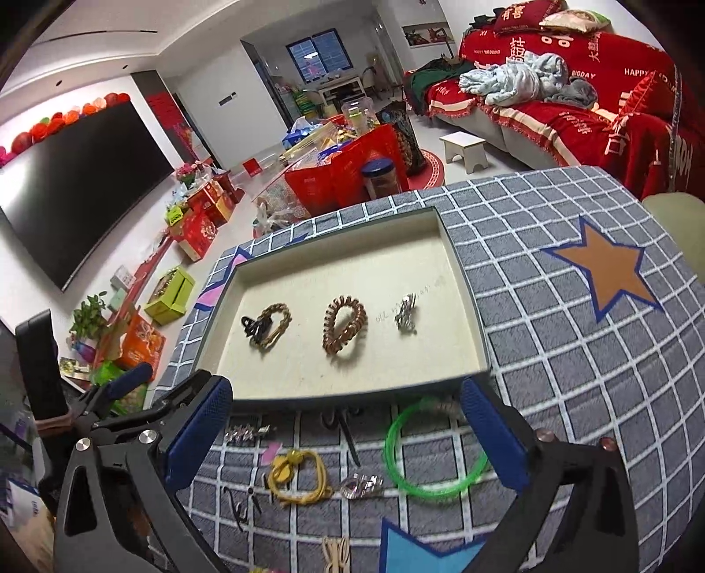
Out of the surface at (181,261) and the surface at (282,290), which one is the farther away? Answer: the surface at (181,261)
Range to the surface at (240,184) (feet)? Answer: about 2.7 ft
Tell me the distance from the camera to the surface at (227,169). (Unit: feet) Answer: about 13.4 ft
Compute the norm of the vector from the surface at (219,515) to the surface at (139,342). (Unit: feet) Answer: about 5.0 ft
